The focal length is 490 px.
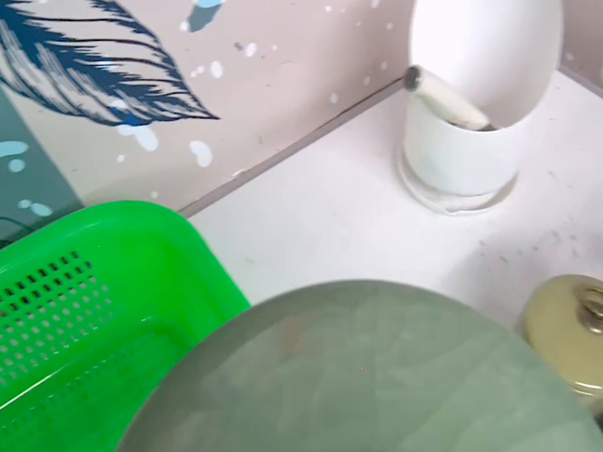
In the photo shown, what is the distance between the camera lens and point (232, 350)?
0.076 meters

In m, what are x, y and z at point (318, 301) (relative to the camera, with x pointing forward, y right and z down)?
(0.080, 0.003, 0.012)

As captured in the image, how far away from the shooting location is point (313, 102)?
1.840ft

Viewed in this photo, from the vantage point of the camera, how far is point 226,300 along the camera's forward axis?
0.310 metres

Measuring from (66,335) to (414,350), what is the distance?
36.9cm

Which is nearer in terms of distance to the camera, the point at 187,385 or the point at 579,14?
the point at 187,385

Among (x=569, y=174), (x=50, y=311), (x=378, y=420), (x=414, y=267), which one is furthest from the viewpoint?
(x=569, y=174)

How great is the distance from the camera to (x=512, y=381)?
7.2cm

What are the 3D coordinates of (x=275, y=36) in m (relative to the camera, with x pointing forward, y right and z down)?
(0.497, -0.021, -0.171)

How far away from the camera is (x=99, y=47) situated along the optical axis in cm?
40.7

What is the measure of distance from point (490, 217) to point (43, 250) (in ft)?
1.192

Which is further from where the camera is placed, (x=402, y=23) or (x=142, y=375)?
(x=402, y=23)

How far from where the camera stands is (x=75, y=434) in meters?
0.365

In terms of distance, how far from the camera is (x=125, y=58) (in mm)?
422

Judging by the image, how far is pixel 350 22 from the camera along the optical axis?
1.771 feet

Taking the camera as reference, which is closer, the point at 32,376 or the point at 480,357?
the point at 480,357

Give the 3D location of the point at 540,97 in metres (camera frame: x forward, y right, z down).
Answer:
(0.364, 0.185, -0.092)

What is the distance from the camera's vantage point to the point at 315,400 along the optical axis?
0.069m

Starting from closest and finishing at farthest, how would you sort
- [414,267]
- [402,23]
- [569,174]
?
[414,267] → [569,174] → [402,23]

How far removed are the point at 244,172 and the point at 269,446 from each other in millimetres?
475

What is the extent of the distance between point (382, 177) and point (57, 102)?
281mm

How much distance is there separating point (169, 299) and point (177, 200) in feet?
0.470

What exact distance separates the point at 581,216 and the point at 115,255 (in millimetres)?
405
